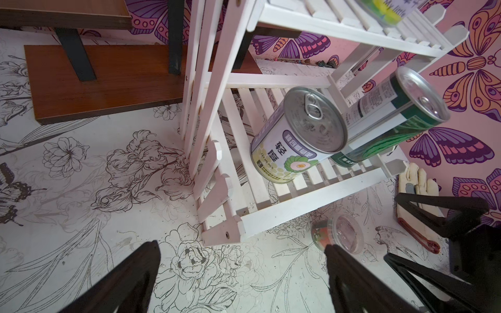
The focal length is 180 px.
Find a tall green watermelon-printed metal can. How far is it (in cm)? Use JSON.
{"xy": [402, 108], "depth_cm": 18.8}
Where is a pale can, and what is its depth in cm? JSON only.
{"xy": [303, 133], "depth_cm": 15.9}
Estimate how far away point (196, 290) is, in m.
0.254
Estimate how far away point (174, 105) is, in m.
0.369
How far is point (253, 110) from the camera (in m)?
0.262
